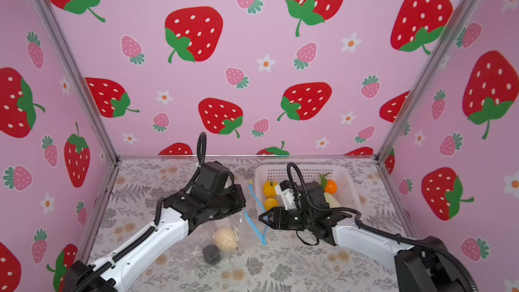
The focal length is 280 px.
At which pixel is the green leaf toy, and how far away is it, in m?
(324, 182), 1.067 m
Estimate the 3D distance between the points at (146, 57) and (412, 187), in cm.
107.4
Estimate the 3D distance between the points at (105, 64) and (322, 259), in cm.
98.5
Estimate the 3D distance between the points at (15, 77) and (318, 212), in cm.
84.8
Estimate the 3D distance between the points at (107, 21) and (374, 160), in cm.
115.7
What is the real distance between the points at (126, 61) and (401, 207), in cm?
116.9
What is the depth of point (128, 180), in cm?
116.2
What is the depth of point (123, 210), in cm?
106.4
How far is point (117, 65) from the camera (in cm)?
95.3
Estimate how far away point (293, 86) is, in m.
1.025
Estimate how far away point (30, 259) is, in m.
0.771
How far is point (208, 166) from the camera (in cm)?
61.1
